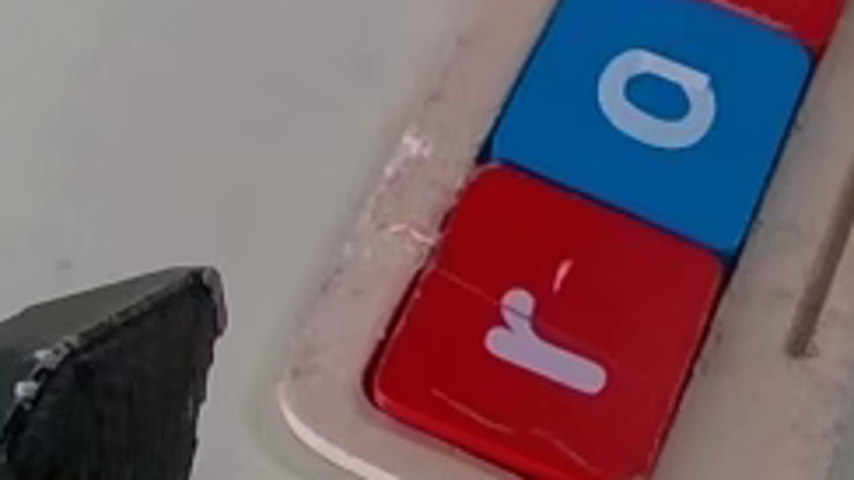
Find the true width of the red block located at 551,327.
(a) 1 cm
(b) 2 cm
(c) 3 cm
c
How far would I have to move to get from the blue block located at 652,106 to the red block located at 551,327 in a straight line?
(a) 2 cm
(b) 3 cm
b
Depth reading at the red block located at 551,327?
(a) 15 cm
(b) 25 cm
a
